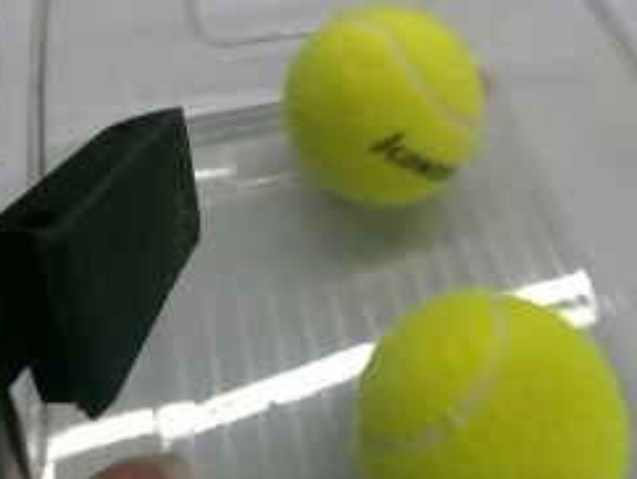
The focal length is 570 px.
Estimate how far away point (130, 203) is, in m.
0.078
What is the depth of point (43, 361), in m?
0.069
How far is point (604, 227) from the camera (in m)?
0.222
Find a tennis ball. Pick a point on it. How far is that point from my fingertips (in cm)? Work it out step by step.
Where the fingertips would meet: at (419, 164), depth ≈ 10.8 cm
Tennis ball: at (380, 93), depth ≈ 16.7 cm
Forward = object depth − fingertip depth = 16.7 − 10.8 = 5.9 cm
Right of the fingertips ≈ -0.9 cm
Down from the fingertips ≈ -2.3 cm
Straight-line distance = √(forward² + right² + down²) = √(5.9² + (-0.9)² + (-2.3)²) = 6.4 cm
